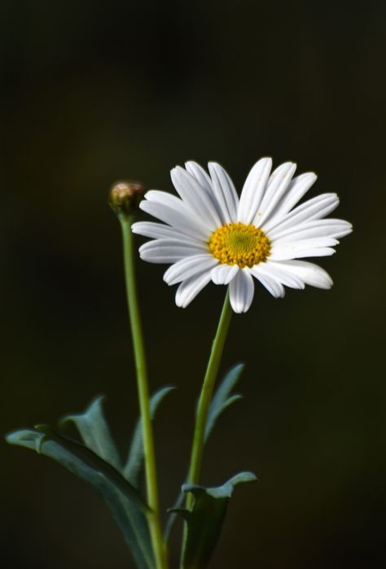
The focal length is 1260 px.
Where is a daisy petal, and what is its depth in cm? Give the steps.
Position in the image: (313, 230)
Edges: (269, 235), (352, 225)
Size in the image = √((352 - 269)² + (235 - 225)²) = 84 px
Real size ≈ 1.5 cm
Distance from the camera = focal length · real size / size in the image = 1260 · 1.5 / 84 = 22.5 cm
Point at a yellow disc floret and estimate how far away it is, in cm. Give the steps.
Position in the image: (239, 244)
Edges: (208, 241), (269, 248)
Size in the image = √((269 - 208)² + (248 - 241)²) = 61 px
Real size ≈ 1.1 cm
Distance from the camera = focal length · real size / size in the image = 1260 · 1.1 / 61 = 22.7 cm
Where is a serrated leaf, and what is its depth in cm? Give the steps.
Position in the image: (138, 440)
Edges: (127, 479), (162, 387)
Size in the image = √((162 - 127)² + (479 - 387)²) = 98 px
Real size ≈ 2.0 cm
Distance from the camera = focal length · real size / size in the image = 1260 · 2.0 / 98 = 25.7 cm
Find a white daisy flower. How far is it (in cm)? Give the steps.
Position in the image: (239, 231)
Edges: (133, 231), (350, 231)
Size in the image = 350 - 133 = 217 px
Real size ≈ 4.0 cm
Distance from the camera = focal length · real size / size in the image = 1260 · 4.0 / 217 = 23.2 cm
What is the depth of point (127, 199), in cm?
24.5
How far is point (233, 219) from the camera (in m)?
0.24
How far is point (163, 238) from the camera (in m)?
0.22
